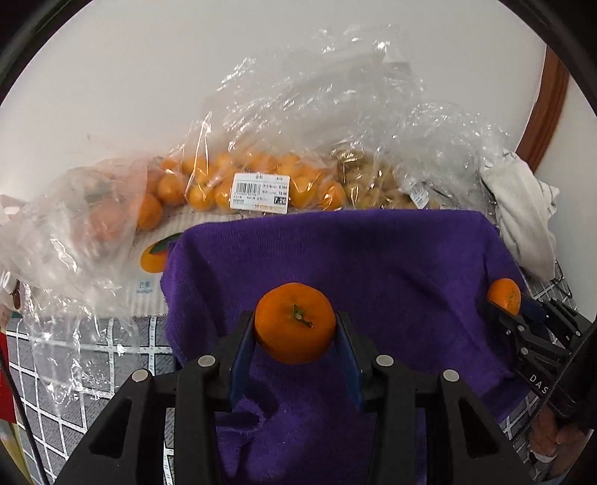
To move the purple towel at (392, 269) toward the middle of the image, do I slide it left or right?
Answer: left
Rotate the picture 90 degrees clockwise: which edge, top or bottom, is the purple towel at (392, 269) now closer to?
Answer: bottom
